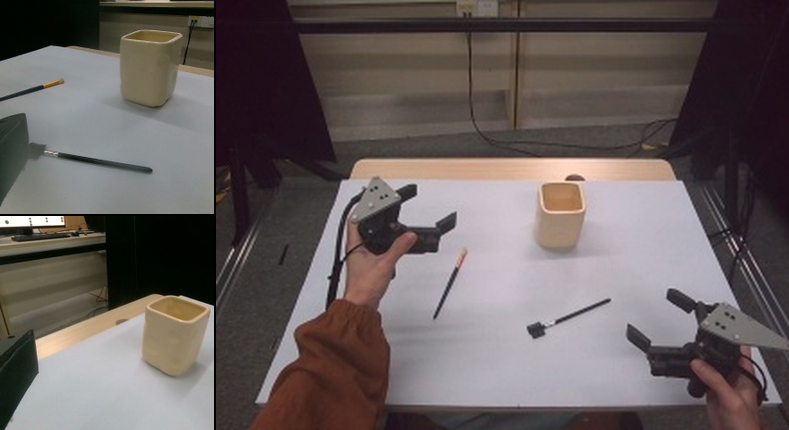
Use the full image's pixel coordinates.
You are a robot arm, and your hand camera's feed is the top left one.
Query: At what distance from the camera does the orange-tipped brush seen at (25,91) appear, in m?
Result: 0.397 m
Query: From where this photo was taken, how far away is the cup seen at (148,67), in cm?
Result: 29.3 cm
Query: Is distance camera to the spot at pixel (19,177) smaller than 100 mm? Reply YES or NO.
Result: NO
